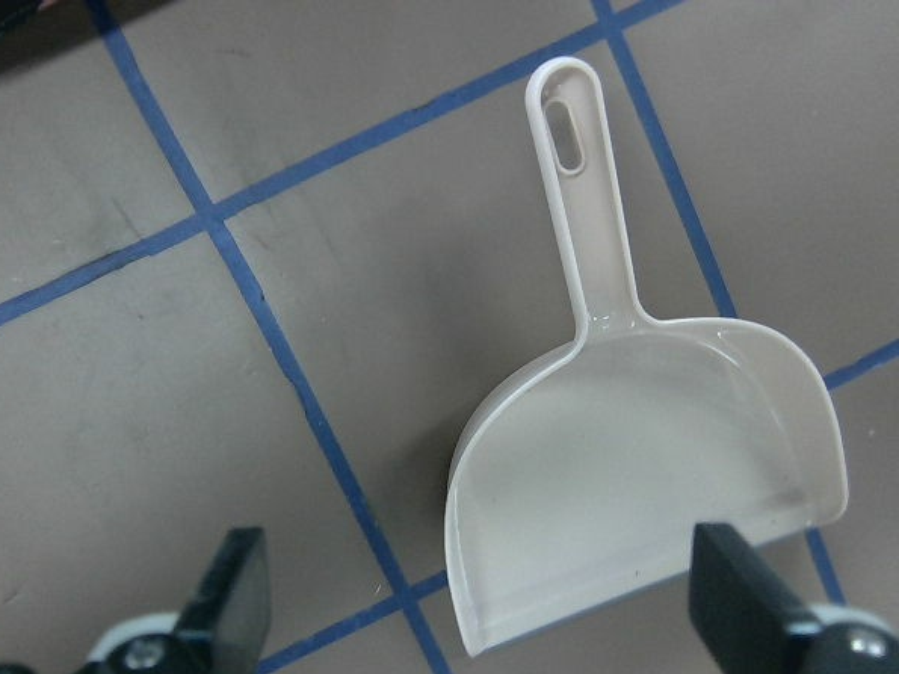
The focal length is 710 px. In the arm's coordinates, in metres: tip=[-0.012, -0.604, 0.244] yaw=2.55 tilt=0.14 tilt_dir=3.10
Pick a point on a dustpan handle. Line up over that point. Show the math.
Dustpan handle: at (564, 97)
Where the gripper would land: (407, 374)
Offset right in the picture ≈ 0.080 m
Offset up in the picture ≈ 0.142 m
Picture right, in the arm's axes = (cos(yaw), sin(yaw)) = (cos(2.55), sin(2.55)) = (-0.830, 0.558)
Picture up, in the arm's axes = (-sin(yaw), cos(yaw)) = (-0.558, -0.830)
Move = offset right · picture right + offset up · picture up = 0.080 · (-0.830, 0.558) + 0.142 · (-0.558, -0.830) = (-0.146, -0.073) m
Target = tip + move = (-0.012, -0.604) + (-0.146, -0.073) = (-0.158, -0.677) m
Length of the move = √((-0.146)² + (-0.073)²) = 0.163 m
Lined up before the move (within 0.02 m)? 0.163 ≥ 0.02, so no
